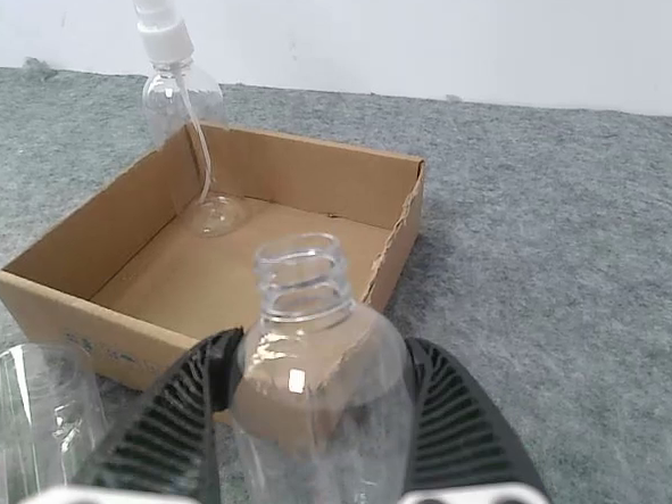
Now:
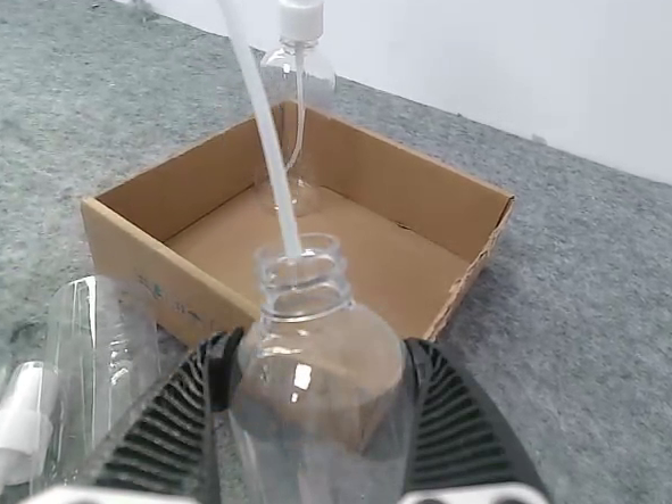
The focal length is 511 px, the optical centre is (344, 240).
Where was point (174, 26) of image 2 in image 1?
[75, 78]
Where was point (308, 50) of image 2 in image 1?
[185, 69]
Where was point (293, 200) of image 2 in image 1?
[222, 218]
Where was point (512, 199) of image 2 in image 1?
[422, 163]
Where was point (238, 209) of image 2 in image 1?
[166, 242]
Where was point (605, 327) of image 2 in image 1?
[544, 261]
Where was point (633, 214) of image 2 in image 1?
[555, 146]
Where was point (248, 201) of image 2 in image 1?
[175, 231]
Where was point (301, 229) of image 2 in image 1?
[236, 244]
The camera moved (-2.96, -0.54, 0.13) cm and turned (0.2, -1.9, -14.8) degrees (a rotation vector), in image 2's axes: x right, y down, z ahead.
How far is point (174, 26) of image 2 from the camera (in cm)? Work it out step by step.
Same point in image 1: (75, 78)
Lens distortion: small
Corrected for the turn = (75, 78) rotated by (-0.2, 1.9, 14.8) degrees = (145, 22)
Disparity in x = 145 - 174 = -29 px
Pixels from centre = 145 - 344 = -199 px
Depth = (focal length · move right - pixels from centre · move ahead) / disparity = (511 · (-2.96) - (-199) · 0.13) / (-29) = (-1512.56 - (-25.87)) / (-29) = -1486.69 / (-29) = 51.3 cm
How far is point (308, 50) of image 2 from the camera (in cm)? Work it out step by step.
Same point in image 1: (185, 69)
Lens distortion: small
Corrected for the turn = (185, 69) rotated by (-0.2, 1.9, 14.8) degrees = (251, 40)
Disparity in x = 251 - 308 = -57 px
Pixels from centre = 251 - 344 = -93 px
Depth = (focal length · move right - pixels from centre · move ahead) / disparity = (511 · (-2.96) - (-93) · 0.13) / (-57) = (-1512.56 - (-12.09)) / (-57) = -1500.47 / (-57) = 26.3 cm
